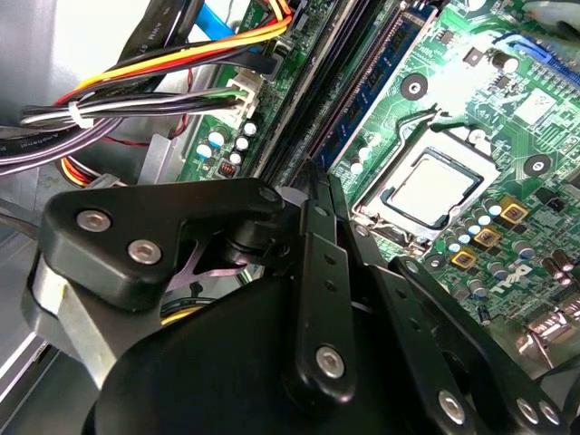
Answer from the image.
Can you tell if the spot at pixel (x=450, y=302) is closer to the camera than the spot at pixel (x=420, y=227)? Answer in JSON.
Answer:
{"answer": true}
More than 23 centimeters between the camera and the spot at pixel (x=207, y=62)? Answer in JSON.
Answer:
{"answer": false}
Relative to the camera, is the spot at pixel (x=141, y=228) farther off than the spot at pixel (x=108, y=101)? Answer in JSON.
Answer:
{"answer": false}
